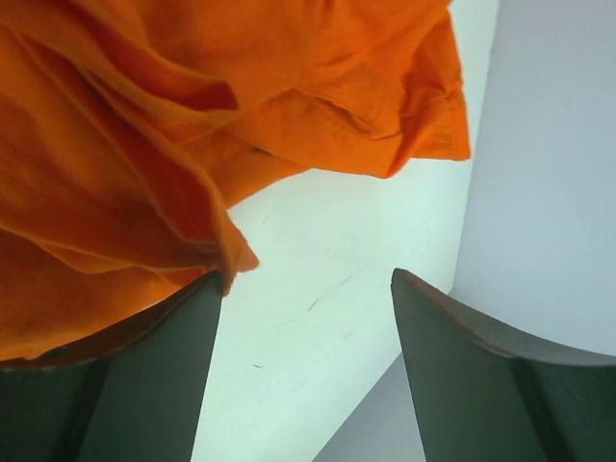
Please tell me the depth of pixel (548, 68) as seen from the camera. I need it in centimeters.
Somewhere near 35.2 centimeters.
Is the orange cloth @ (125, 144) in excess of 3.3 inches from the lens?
Yes.
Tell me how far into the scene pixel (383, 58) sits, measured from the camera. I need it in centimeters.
It's 23.2 centimeters away.
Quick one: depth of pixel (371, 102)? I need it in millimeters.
The camera is 218 millimeters from pixel (371, 102).
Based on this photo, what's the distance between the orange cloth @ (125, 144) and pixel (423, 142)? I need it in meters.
Best guess: 0.214 meters.
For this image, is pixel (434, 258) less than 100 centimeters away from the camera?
Yes.
